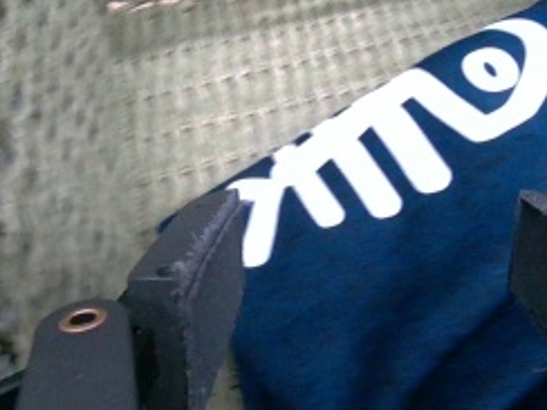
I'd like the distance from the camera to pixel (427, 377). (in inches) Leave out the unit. 6.4
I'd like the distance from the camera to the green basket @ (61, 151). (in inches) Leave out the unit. 7.1
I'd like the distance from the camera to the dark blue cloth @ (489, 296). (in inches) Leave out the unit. 6.4
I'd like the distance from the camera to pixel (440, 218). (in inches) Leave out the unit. 7.0
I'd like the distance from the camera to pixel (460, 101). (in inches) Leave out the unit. 7.2
